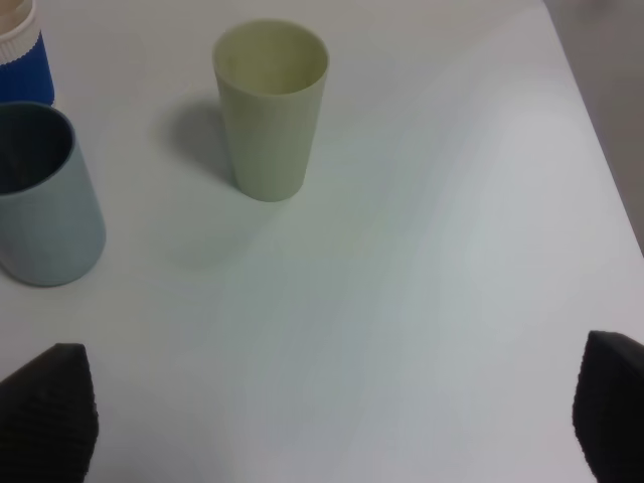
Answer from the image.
The end effector points straight at the blue-banded cup at column 19, row 55 after shifting 20.7cm to the left and 3.4cm up.
With the gripper as reference, the teal cup at column 39, row 201 sits to the left.
Along the gripper's pointing direction, the teal cup at column 39, row 201 lies ahead of the fingertips by 20.5cm.
